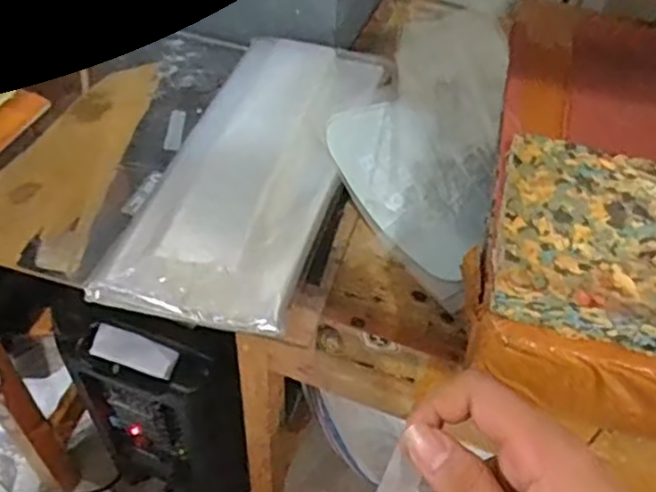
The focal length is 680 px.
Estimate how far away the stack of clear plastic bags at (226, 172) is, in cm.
62.2
